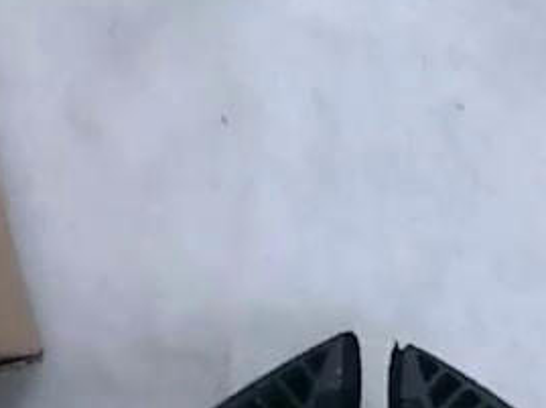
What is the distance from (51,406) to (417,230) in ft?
0.214

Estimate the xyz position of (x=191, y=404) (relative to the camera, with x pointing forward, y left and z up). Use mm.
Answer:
(150, 13, -33)

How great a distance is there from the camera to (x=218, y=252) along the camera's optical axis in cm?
15.3

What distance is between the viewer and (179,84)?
0.515 ft

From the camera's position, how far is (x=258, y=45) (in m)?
0.156

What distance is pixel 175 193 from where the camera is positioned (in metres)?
0.155

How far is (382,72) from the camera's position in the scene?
0.501 ft

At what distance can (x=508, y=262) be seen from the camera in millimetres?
146

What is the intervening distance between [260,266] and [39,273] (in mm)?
36

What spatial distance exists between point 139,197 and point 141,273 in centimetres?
1.2

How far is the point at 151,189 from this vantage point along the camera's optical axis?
0.511ft

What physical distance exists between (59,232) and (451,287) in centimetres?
6.4

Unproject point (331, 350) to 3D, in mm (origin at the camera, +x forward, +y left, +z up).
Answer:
(132, -8, -21)

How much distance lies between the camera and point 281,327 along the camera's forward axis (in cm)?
15.0

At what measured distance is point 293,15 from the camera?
0.156 metres

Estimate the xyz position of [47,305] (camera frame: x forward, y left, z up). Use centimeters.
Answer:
(15.5, 3.6, -1.7)

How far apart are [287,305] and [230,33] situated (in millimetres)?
46
